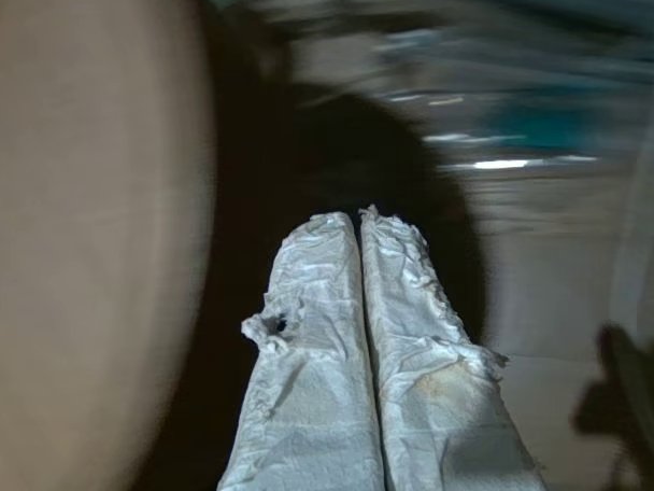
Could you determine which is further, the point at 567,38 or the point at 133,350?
the point at 567,38

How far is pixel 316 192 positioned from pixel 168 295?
63.3 cm

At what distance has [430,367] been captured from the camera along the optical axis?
0.09 meters

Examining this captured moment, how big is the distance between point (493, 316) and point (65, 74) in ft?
2.07

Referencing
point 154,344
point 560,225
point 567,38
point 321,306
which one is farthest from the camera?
point 560,225

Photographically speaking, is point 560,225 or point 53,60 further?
point 560,225

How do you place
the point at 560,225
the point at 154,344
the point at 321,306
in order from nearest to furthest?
the point at 321,306 < the point at 154,344 < the point at 560,225

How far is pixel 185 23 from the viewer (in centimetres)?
24.5

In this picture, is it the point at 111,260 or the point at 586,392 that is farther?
the point at 586,392

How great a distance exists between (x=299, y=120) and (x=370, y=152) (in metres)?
0.10

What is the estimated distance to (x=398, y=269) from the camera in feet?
0.33

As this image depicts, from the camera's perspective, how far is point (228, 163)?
0.26 metres

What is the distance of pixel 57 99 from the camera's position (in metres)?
0.26

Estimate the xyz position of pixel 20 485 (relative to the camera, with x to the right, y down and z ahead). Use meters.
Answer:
(-0.116, 0.090, 0.249)

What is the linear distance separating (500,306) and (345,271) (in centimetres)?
72.7

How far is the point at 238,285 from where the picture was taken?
0.28 metres

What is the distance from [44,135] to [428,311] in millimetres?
210

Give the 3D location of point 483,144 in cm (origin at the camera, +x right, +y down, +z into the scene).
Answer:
(16.1, -10.4, 73.0)

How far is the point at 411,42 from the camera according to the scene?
2.281 ft

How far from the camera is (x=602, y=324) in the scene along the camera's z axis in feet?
2.52

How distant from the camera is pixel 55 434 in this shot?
246 mm

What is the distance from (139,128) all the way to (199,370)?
9.3 cm

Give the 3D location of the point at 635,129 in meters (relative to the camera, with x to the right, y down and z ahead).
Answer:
(0.302, -0.113, 0.695)
